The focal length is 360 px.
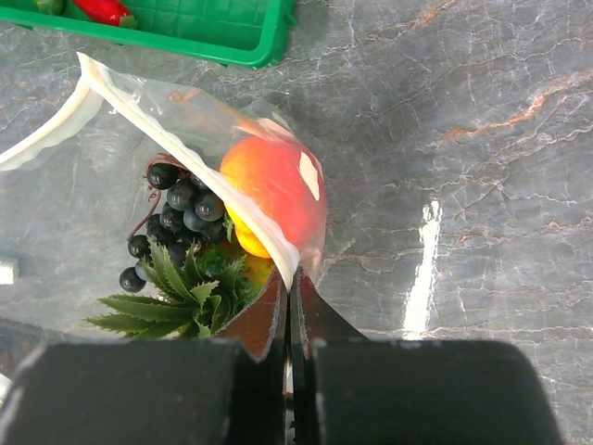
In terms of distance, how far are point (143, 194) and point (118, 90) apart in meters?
0.30

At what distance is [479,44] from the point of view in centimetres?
28.8

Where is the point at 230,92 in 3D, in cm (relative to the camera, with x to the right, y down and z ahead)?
(-6.3, -12.9, 35.6)

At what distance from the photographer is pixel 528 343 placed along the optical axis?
0.31 meters

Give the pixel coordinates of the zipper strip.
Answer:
(184,158)

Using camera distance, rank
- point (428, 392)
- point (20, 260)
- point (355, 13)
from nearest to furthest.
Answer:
1. point (428, 392)
2. point (355, 13)
3. point (20, 260)

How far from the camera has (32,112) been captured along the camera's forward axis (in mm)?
434

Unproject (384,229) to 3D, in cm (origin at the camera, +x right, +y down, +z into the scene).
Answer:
(8.2, 0.5, 33.2)

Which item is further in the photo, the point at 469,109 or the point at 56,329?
the point at 56,329

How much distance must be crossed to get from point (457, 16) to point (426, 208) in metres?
0.16

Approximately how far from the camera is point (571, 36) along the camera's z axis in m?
0.27

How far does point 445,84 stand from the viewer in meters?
0.30

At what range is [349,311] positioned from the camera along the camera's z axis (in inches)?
13.91

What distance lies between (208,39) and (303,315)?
1.117ft

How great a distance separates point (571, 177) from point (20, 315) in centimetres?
65.1

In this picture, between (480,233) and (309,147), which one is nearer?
(480,233)

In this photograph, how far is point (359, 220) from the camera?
337 mm

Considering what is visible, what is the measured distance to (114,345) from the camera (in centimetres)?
3.3
